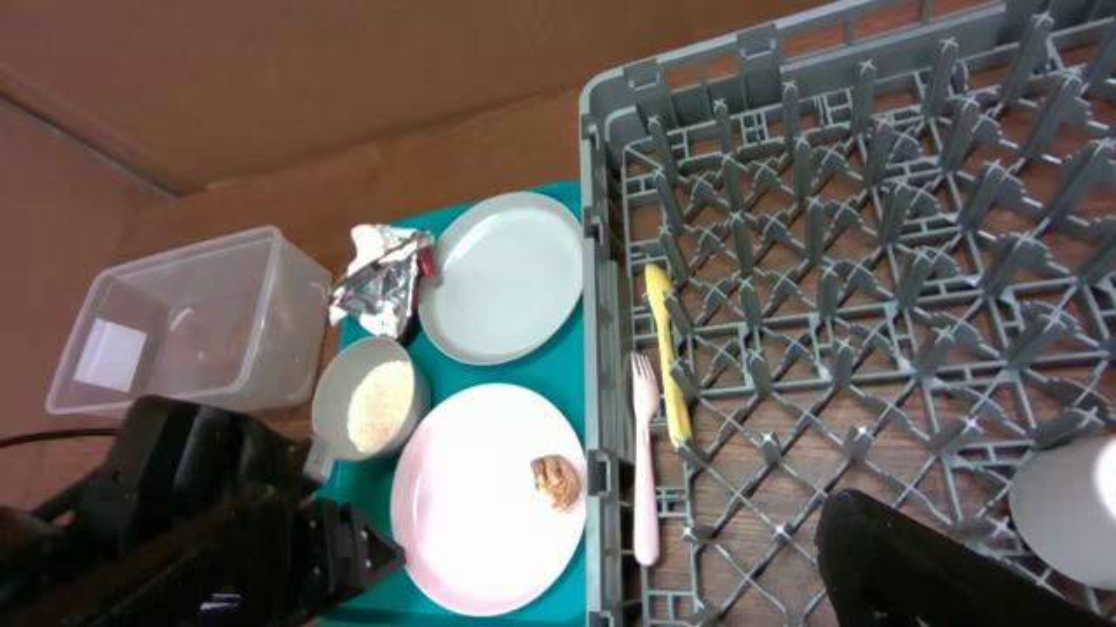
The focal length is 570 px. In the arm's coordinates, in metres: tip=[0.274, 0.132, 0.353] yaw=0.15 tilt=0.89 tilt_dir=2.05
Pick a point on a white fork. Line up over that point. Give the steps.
White fork: pixel (646, 385)
Going straight down, the gripper lands at: (741, 543)
Offset right in the image ≈ -0.057 m
Offset up in the image ≈ 0.114 m
Image right, in the arm's axes = (cos(yaw), sin(yaw)) = (cos(0.15), sin(0.15)) = (0.989, 0.149)
Image up, in the arm's axes = (-sin(yaw), cos(yaw)) = (-0.149, 0.989)
Move = offset right * image right + offset up * image up = -0.057 * (0.989, 0.149) + 0.114 * (-0.149, 0.989) = (-0.073, 0.104) m
Target = tip + move = (0.274, 0.132) + (-0.073, 0.104) = (0.201, 0.236) m
Length of the move = sqrt((-0.073)^2 + 0.104^2) = 0.127 m
Lined up already (within 0.02 m)? 0.127 >= 0.02, so no
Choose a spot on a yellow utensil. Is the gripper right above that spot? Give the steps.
Yellow utensil: pixel (656, 277)
Going straight down, the gripper lands at: (741, 543)
Offset right in the image ≈ -0.041 m
Offset up in the image ≈ 0.203 m
Image right, in the arm's axes = (cos(yaw), sin(yaw)) = (cos(0.15), sin(0.15)) = (0.989, 0.149)
Image up, in the arm's axes = (-sin(yaw), cos(yaw)) = (-0.149, 0.989)
Move = offset right * image right + offset up * image up = -0.041 * (0.989, 0.149) + 0.203 * (-0.149, 0.989) = (-0.071, 0.195) m
Target = tip + move = (0.274, 0.132) + (-0.071, 0.195) = (0.203, 0.327) m
Length of the move = sqrt((-0.071)^2 + 0.195^2) = 0.208 m
Lined up (within 0.02 m)? 0.208 >= 0.02, so no
